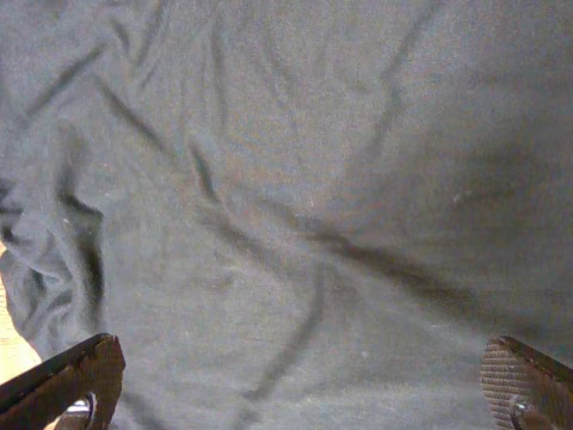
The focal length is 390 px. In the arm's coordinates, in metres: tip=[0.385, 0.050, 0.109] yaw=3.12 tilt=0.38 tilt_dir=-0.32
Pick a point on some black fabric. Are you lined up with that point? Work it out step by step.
Black fabric: pixel (303, 190)
Going straight down, the gripper lands at: (385, 214)
Offset right in the picture ≈ -0.046 m
Offset up in the picture ≈ 0.008 m
Picture right, in the arm's axes = (cos(yaw), sin(yaw)) = (cos(3.12), sin(3.12)) = (-1.000, 0.022)
Picture up, in the arm's axes = (-sin(yaw), cos(yaw)) = (-0.022, -1.000)
Move = offset right × picture right + offset up × picture up = -0.046 × (-1.000, 0.022) + 0.008 × (-0.022, -1.000) = (0.046, -0.009) m
New position = tip + move = (0.385, 0.050) + (0.046, -0.009) = (0.431, 0.041) m
Length of the move = √(0.046² + (-0.009)²) = 0.047 m
Lined up (within 0.02 m)? 0.047 ≥ 0.02, so no
